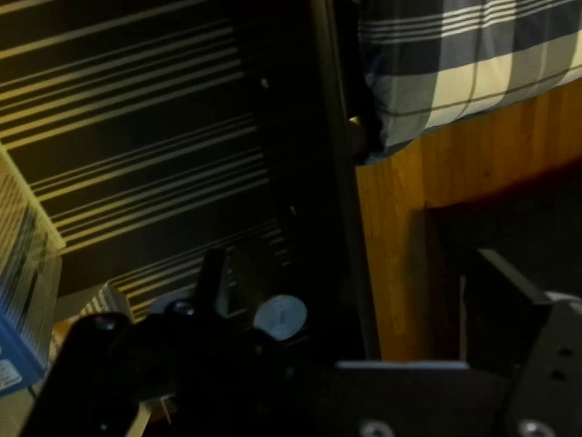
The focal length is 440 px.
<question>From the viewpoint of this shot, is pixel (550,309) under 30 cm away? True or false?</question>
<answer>true</answer>
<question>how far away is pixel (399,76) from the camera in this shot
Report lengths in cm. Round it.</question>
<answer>84 cm</answer>
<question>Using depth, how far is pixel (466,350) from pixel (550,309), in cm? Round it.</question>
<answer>201 cm</answer>
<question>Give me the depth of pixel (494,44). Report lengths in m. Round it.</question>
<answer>0.85 m</answer>
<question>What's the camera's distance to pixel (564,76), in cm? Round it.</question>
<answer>97 cm</answer>
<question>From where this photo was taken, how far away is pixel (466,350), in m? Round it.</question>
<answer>1.94 m</answer>
